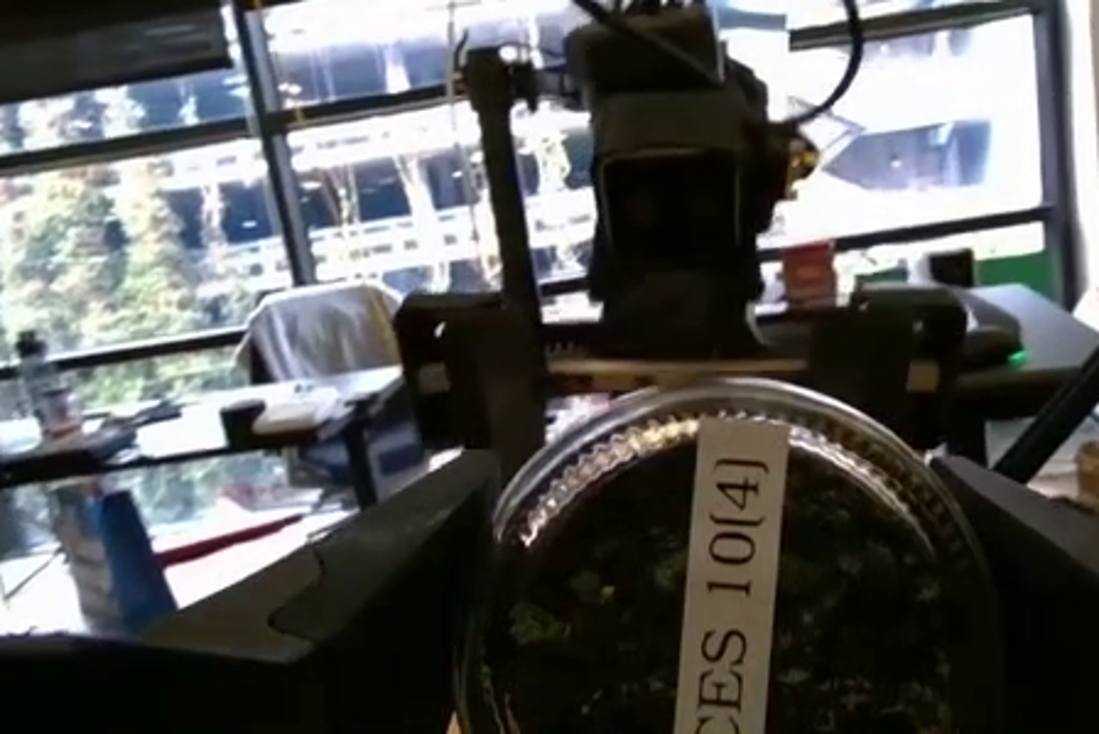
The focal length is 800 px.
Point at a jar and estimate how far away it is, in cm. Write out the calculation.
Location: (879, 686)
Edges: (482, 580), (987, 580)
Apparent span = 987 - 482 = 505 px
True span ≈ 5.2 cm
Distance from the camera = focal length * true span / apparent span = 800 * 5.2 / 505 = 8.2 cm
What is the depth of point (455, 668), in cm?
8.2
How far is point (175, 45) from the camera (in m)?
2.789
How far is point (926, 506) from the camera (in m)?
0.081
